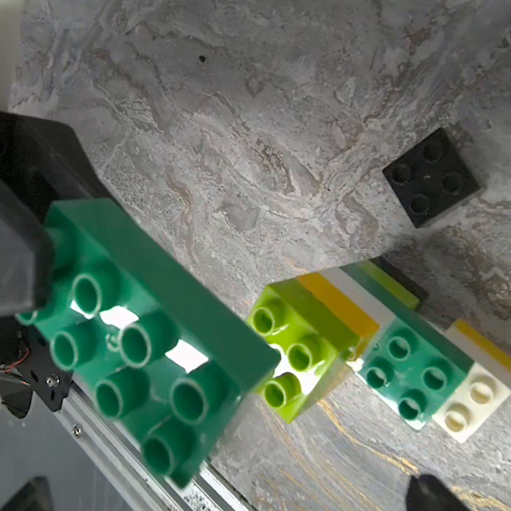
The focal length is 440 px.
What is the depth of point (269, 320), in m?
0.157
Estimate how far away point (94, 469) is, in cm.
40.6
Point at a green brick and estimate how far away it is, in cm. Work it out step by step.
Pixel: (416, 367)
Endpoints: (360, 374), (413, 312)
Span in the image = √((413 - 360)² + (374 - 312)²) = 82 px
Physical span ≈ 3.2 cm
Distance = focal length · physical span / span in the image = 440 · 3.2 / 82 = 17.2 cm
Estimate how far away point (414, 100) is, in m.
0.223
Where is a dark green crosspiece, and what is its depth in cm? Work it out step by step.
Pixel: (166, 359)
Endpoints: (83, 383), (186, 271)
Span in the image = √((186 - 83)² + (383 - 271)²) = 152 px
Physical span ≈ 3.5 cm
Distance = focal length · physical span / span in the image = 440 · 3.5 / 152 = 10.1 cm
